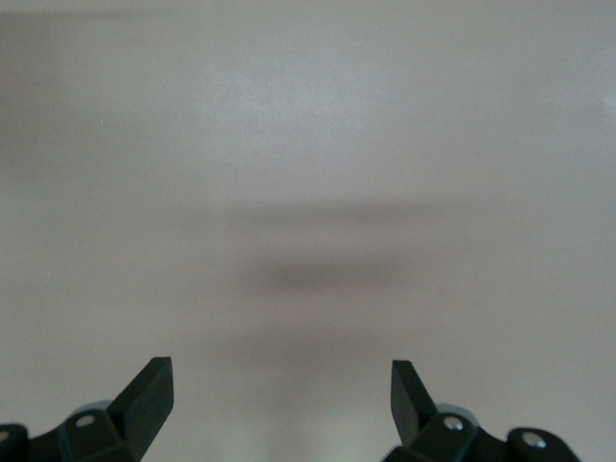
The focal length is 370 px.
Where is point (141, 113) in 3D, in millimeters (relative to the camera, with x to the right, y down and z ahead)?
(-234, -166, 514)

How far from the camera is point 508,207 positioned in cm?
54.2

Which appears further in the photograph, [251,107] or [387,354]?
[387,354]

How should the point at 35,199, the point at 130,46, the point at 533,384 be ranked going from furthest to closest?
the point at 533,384 > the point at 35,199 > the point at 130,46

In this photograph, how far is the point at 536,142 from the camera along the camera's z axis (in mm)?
523

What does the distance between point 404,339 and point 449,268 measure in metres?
0.132

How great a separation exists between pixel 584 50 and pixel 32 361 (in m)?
0.938

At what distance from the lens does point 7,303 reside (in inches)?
22.53

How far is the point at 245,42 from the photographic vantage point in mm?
495

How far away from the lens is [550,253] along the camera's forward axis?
0.557 metres

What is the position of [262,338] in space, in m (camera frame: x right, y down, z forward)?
(-0.076, 0.166, 0.585)

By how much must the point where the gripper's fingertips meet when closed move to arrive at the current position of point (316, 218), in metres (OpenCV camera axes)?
(0.019, -0.081, 0.382)

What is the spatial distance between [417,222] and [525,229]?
162 millimetres

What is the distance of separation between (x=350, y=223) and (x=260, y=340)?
0.232 m

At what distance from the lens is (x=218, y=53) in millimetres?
498

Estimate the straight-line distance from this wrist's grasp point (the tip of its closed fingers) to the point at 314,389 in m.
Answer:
0.482

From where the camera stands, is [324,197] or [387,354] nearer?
[324,197]

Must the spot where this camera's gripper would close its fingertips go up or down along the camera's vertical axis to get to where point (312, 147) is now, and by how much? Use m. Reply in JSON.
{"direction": "up", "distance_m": 0.179}

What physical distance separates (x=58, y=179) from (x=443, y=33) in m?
0.575

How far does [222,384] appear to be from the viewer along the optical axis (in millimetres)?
602

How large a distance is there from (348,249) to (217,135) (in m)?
0.250

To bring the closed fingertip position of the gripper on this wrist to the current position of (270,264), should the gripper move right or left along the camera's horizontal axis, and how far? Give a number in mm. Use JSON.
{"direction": "left", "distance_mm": 48}

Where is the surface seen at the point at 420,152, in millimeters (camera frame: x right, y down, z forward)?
(155, -113, 526)

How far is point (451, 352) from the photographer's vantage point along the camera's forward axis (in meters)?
0.591

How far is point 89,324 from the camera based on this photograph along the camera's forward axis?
580 mm

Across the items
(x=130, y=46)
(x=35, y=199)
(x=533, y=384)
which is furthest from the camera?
(x=533, y=384)

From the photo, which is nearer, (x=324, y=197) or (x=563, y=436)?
(x=324, y=197)
